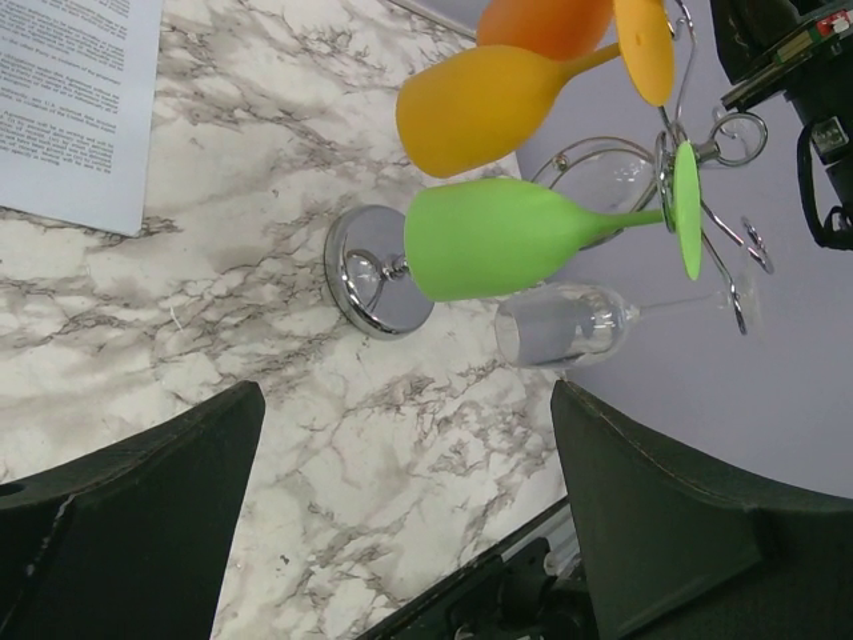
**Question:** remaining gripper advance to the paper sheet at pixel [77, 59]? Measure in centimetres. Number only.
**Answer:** 32.6

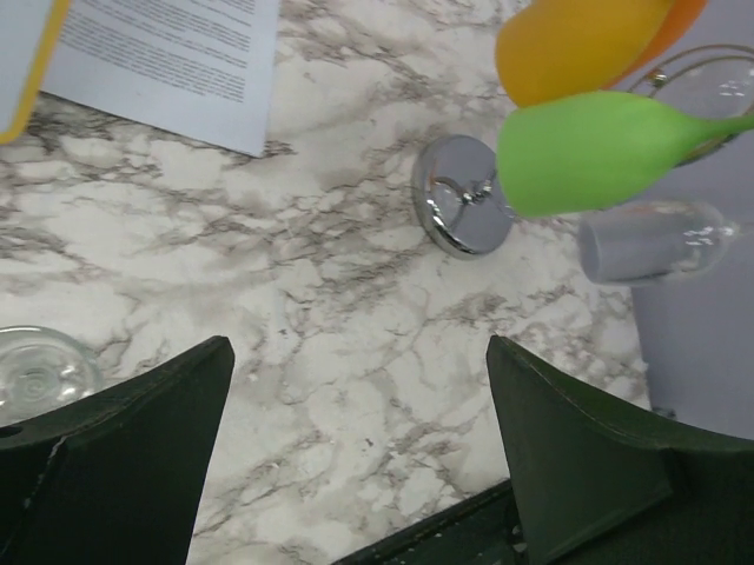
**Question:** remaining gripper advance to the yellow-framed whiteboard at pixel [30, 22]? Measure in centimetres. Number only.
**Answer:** 19.2

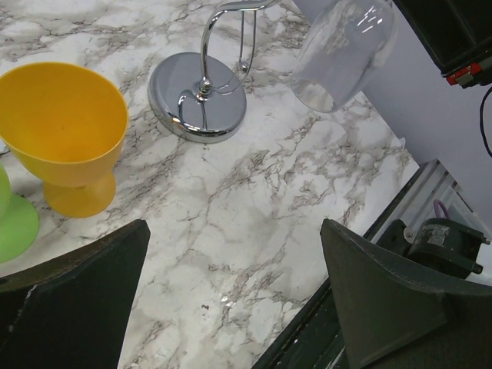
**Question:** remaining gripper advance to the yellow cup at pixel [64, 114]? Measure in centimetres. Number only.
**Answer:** 13.7

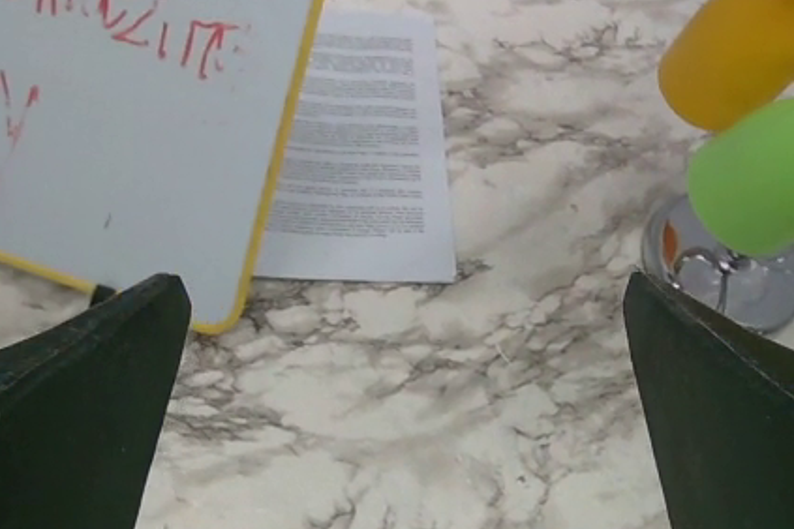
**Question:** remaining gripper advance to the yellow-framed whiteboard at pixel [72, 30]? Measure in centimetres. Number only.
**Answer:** 29.6

